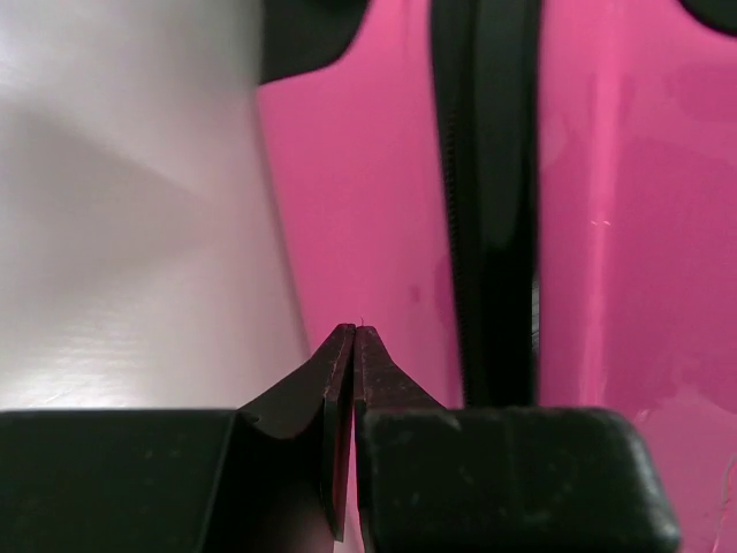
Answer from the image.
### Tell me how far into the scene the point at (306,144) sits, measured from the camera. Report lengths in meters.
0.176 m

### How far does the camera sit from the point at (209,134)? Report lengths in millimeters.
168 mm

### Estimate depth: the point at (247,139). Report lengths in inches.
7.1 in

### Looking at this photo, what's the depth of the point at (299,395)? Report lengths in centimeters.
8.5 cm

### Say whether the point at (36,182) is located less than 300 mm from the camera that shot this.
Yes

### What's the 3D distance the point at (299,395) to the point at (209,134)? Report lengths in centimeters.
12.2 cm

